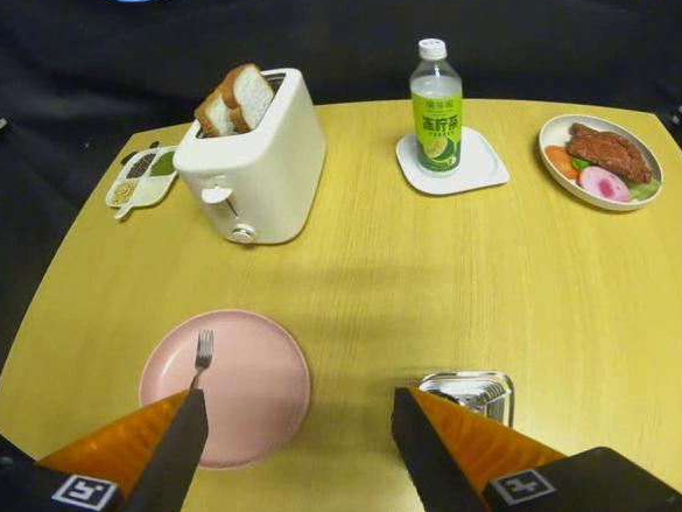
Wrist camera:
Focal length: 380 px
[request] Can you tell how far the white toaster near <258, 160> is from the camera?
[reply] That's 37.6 cm.
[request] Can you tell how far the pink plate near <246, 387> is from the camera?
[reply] That's 37.5 cm.
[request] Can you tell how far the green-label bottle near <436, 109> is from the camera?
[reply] That's 40.5 cm.
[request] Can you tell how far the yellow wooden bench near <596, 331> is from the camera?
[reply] That's 33.6 cm.
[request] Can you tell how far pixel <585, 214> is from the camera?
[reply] That's 42.2 cm.
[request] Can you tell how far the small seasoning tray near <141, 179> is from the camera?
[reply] That's 64.7 cm.
